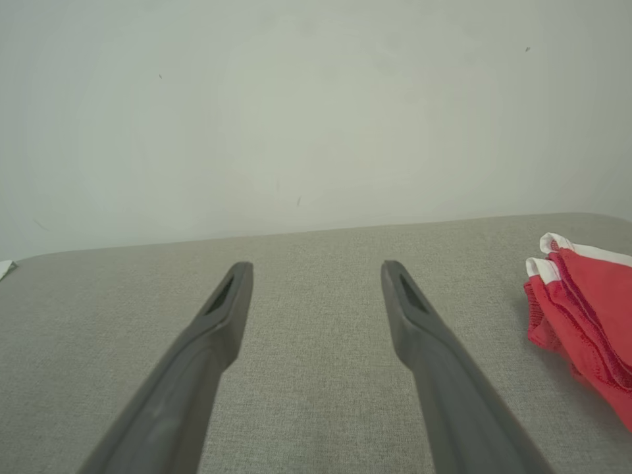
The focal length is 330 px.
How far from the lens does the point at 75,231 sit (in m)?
0.682

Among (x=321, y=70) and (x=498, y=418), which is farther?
(x=321, y=70)

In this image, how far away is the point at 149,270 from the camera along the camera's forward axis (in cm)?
42.7

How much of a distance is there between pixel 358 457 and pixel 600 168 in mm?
600

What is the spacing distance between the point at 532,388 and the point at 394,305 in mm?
195

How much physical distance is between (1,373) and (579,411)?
479 millimetres

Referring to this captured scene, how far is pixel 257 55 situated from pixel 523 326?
49.3 cm

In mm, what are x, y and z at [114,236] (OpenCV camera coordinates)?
(-419, -1, 677)

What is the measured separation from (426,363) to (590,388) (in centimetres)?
22.0

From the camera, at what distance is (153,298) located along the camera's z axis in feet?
1.195

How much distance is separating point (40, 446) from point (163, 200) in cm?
45.7

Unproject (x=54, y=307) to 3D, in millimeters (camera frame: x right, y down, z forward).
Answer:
(-310, 84, 383)

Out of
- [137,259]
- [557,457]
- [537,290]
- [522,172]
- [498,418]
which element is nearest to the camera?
[498,418]

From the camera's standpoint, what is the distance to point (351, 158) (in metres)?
0.549

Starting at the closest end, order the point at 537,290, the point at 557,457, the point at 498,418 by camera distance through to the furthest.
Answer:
the point at 498,418
the point at 557,457
the point at 537,290

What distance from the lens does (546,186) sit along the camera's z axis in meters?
0.535

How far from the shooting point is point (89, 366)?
290 mm

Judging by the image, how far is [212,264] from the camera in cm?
41.8

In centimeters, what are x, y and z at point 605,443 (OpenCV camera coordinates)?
(17.2, 12.3, 17.7)

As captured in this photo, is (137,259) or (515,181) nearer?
(137,259)

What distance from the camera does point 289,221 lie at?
620mm

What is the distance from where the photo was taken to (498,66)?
45.9cm

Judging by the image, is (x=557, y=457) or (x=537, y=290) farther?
(x=537, y=290)
